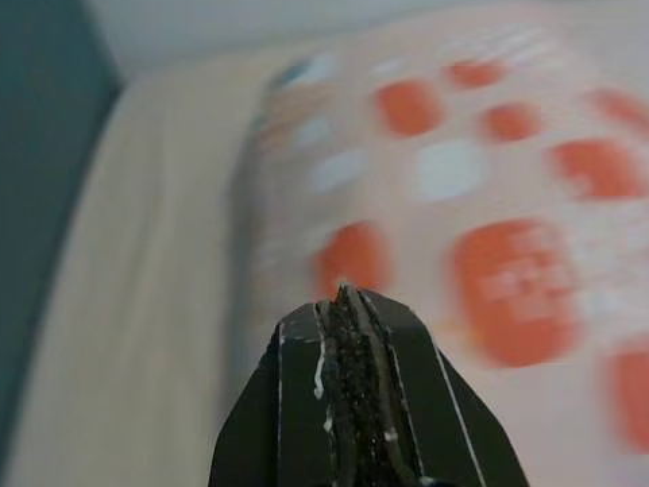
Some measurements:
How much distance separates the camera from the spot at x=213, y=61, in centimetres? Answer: 91.3 cm
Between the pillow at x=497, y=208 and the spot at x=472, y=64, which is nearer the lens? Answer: The pillow at x=497, y=208
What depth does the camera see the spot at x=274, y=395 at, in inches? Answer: 2.9 in
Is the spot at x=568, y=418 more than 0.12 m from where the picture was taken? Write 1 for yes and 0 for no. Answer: 1
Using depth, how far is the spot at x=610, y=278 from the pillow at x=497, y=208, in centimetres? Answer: 7.5 cm
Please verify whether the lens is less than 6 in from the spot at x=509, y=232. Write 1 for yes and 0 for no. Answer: 0
